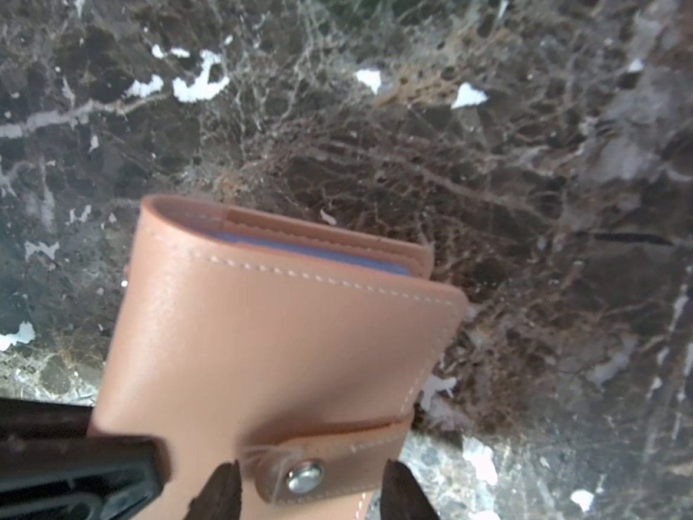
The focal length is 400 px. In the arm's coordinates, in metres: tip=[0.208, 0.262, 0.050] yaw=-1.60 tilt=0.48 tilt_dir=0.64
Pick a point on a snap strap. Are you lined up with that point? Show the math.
Snap strap: pixel (329, 471)
Going straight down, the gripper lands at: (308, 481)
Gap right in the picture ≈ 0.005 m
Gap up in the picture ≈ 0.003 m
Picture right, in the arm's axes = (cos(yaw), sin(yaw)) = (cos(-1.60), sin(-1.60)) = (-0.029, -1.000)
Picture up, in the arm's axes = (-sin(yaw), cos(yaw)) = (1.000, -0.029)
Move = gap right × picture right + gap up × picture up = 0.005 × (-0.029, -1.000) + 0.003 × (1.000, -0.029) = (0.003, -0.005) m
New position = tip + move = (0.208, 0.262) + (0.003, -0.005) = (0.211, 0.257) m
Distance to move = √(0.003² + (-0.005)²) = 0.006 m
Lined up (within 0.02 m)? 0.006 < 0.02, so yes
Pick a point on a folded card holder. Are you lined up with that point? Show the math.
Folded card holder: pixel (273, 332)
Going straight down, the gripper lands at: (308, 481)
Gap right in the picture ≈ -0.005 m
Gap up in the picture ≈ 0.036 m
Picture right, in the arm's axes = (cos(yaw), sin(yaw)) = (cos(-1.60), sin(-1.60)) = (-0.029, -1.000)
Picture up, in the arm's axes = (-sin(yaw), cos(yaw)) = (1.000, -0.029)
Move = gap right × picture right + gap up × picture up = -0.005 × (-0.029, -1.000) + 0.036 × (1.000, -0.029) = (0.036, 0.004) m
New position = tip + move = (0.208, 0.262) + (0.036, 0.004) = (0.244, 0.266) m
Distance to move = √(0.036² + 0.004²) = 0.036 m
Lined up (within 0.02 m)? 0.036 ≥ 0.02, so no
